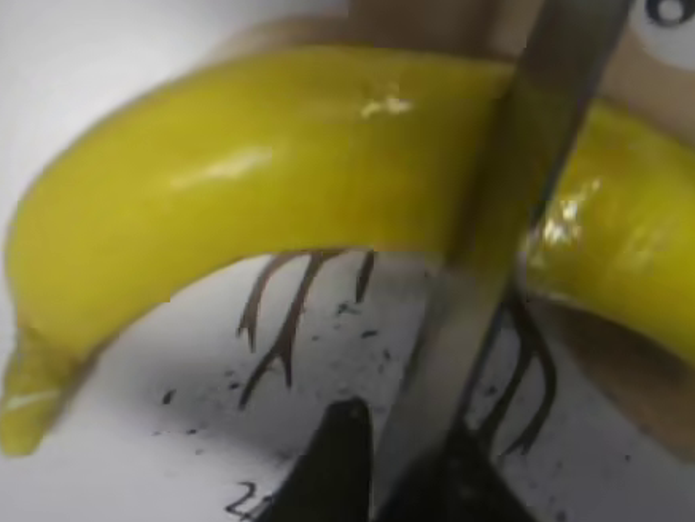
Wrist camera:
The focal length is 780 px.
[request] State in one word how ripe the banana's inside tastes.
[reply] Unknown
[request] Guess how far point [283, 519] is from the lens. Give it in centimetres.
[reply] around 8.4 cm
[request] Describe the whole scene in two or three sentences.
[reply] A shiny yellow banana lies across a white surface decorated with brown and black drawn markings. A flat, metallic-looking blade crosses in front of it at a slant, with dark gripper-like shapes at the bottom edge. The picture is somewhat blurry.
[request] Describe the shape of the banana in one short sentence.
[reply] It is long and curved, arching upward in the middle.
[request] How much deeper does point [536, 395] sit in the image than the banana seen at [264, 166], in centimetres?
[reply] around 4.0 cm
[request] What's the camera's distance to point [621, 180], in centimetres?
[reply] around 12.3 cm
